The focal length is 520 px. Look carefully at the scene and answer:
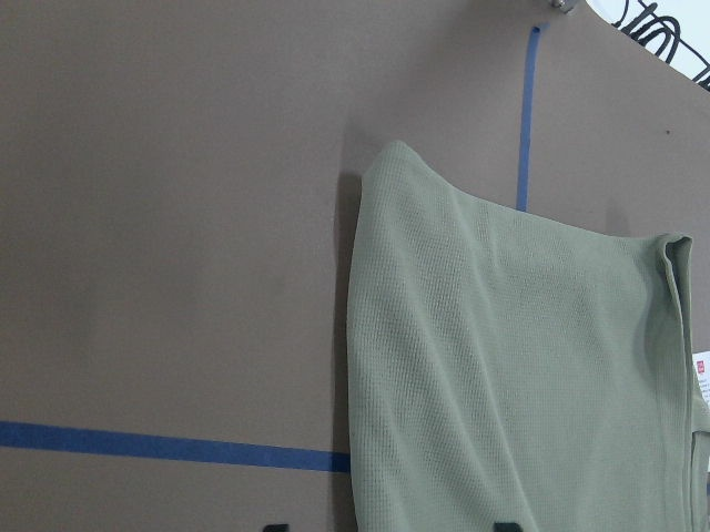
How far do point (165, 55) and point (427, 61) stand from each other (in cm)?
17.7

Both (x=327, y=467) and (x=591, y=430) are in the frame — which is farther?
(x=591, y=430)

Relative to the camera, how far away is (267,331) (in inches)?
10.72

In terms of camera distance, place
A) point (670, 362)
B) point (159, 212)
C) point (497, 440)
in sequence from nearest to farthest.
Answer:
point (159, 212), point (497, 440), point (670, 362)

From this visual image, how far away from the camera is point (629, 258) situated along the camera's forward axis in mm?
430

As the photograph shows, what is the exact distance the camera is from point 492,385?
0.336m

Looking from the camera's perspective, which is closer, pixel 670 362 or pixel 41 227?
pixel 41 227

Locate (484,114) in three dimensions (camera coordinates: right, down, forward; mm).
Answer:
(94, -113, 378)

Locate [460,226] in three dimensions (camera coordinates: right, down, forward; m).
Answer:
(0.069, -0.028, 0.338)

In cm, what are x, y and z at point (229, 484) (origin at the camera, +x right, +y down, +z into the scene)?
(-6.1, 10.5, 25.0)

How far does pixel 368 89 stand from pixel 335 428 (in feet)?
0.687

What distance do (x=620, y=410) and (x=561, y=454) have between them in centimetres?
7.2

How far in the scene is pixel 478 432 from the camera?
32.3cm

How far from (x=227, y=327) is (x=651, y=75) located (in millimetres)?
476

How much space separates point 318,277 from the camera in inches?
11.49

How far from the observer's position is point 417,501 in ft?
0.963

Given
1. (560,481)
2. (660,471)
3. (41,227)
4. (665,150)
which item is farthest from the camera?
(665,150)

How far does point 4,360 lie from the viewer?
0.215m

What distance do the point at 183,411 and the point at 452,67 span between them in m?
0.289

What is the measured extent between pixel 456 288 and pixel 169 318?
0.175 metres

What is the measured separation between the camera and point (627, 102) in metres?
0.470

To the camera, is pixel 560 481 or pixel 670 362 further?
pixel 670 362

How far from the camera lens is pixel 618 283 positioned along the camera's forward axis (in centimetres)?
41.7
